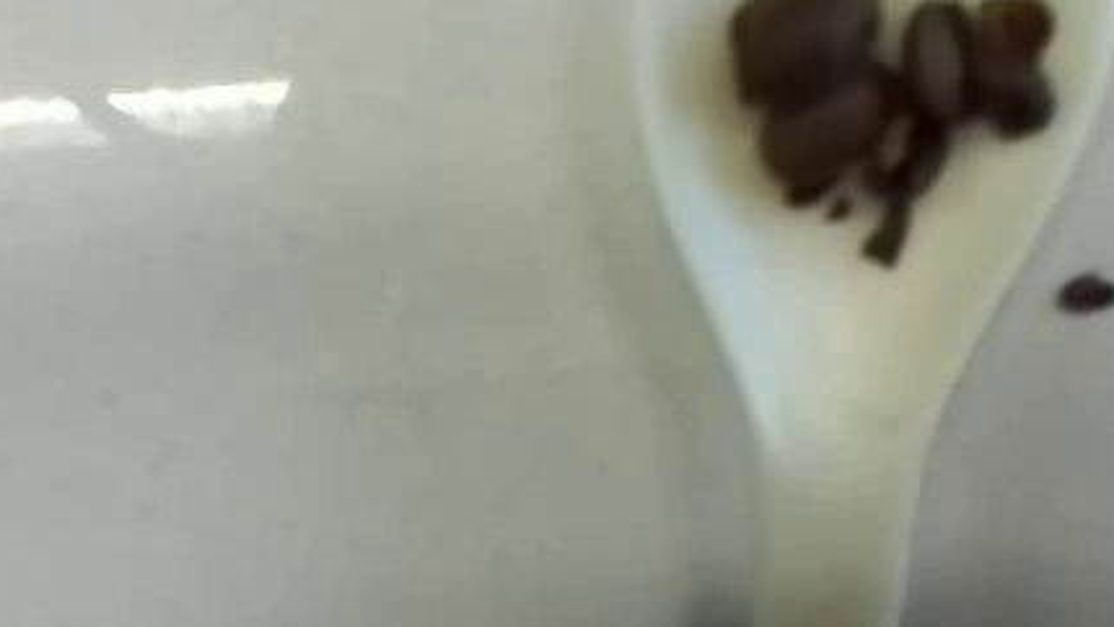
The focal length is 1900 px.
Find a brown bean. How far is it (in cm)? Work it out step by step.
Location: (807, 27)
Endpoints: (732, 53), (877, 29)
Size in the image = sqrt((877 - 732)**2 + (53 - 29)**2) = 147 px
Real size ~ 1.1 cm
Distance from the camera = focal length * real size / size in the image = 1900 * 1.1 / 147 = 14.2 cm
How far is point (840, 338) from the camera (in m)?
0.153
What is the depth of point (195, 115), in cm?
15.2
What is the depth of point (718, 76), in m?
0.147
